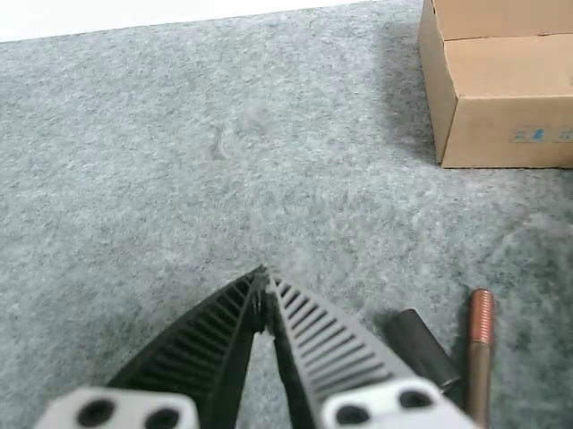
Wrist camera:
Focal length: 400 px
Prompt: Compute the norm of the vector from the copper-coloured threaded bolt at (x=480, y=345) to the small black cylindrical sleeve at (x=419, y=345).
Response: ~1.0 in

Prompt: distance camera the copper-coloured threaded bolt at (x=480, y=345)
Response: ~6.8 in

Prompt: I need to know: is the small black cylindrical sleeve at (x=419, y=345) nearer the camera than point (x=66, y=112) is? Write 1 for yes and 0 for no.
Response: 1

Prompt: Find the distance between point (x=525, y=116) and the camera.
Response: ~8.2 in

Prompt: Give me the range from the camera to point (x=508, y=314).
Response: ~7.3 in

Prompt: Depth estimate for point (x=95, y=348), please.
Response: ~8.0 in

